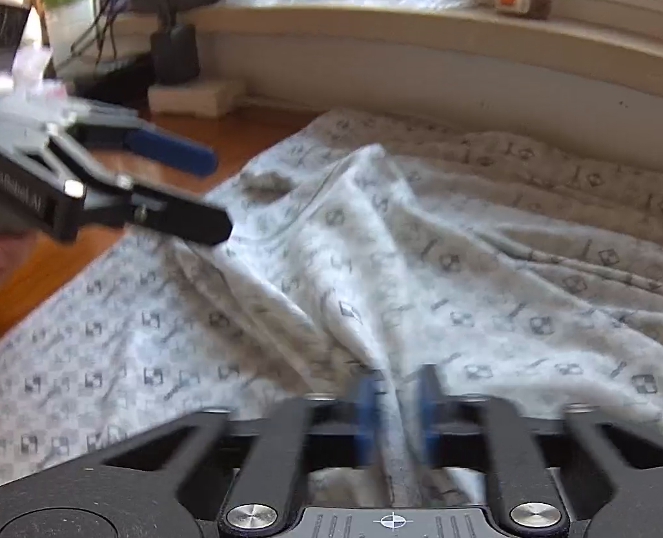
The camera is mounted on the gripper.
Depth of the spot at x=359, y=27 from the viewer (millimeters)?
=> The camera is 374mm from the spot at x=359, y=27.
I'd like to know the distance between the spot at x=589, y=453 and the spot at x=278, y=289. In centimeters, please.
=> My estimate is 16.6cm.
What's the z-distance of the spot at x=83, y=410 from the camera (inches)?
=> About 7.5in.
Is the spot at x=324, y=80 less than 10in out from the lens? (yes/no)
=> no
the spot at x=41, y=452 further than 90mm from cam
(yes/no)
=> yes
